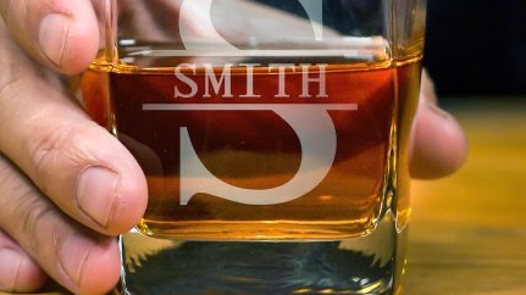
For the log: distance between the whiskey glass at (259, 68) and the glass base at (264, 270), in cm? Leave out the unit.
4.5
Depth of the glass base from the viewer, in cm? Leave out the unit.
38.1
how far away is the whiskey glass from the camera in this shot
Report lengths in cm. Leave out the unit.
37.2
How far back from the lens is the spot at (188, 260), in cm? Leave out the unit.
38.3
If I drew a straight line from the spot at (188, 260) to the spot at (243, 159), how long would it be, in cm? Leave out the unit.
2.7
